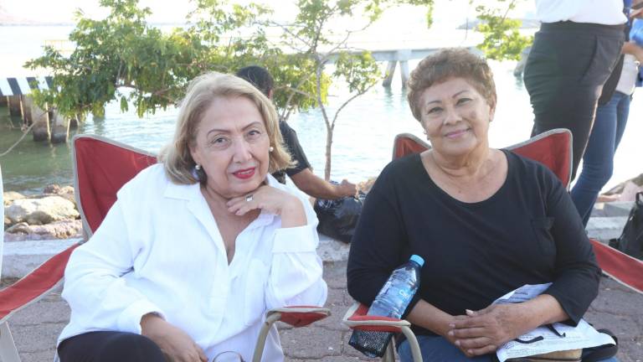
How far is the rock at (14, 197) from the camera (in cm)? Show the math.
Edges: (3, 205), (24, 195)
Real size: about 37.7 cm
Size in the image = sqrt((24 - 3)^2 + (205 - 195)^2) = 23 px
Focal length: about 630 px
Depth = focal length * real size / size in the image = 630 * 37.7 / 23 = 1032.7 cm
